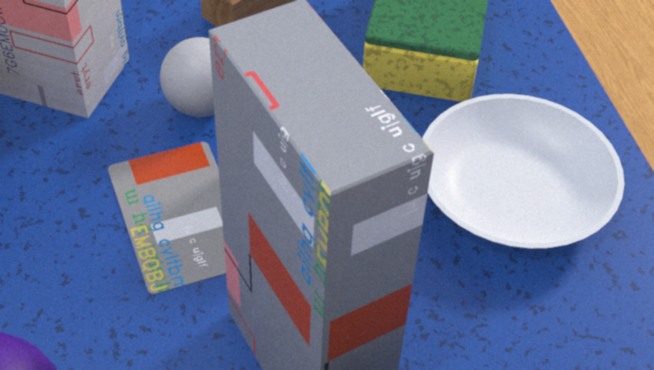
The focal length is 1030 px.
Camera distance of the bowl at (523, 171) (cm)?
53.7 cm
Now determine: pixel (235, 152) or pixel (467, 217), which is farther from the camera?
pixel (467, 217)
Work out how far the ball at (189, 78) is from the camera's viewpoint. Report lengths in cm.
53.0 cm
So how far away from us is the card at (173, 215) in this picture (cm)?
51.5 cm
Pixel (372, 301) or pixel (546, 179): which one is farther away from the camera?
pixel (546, 179)
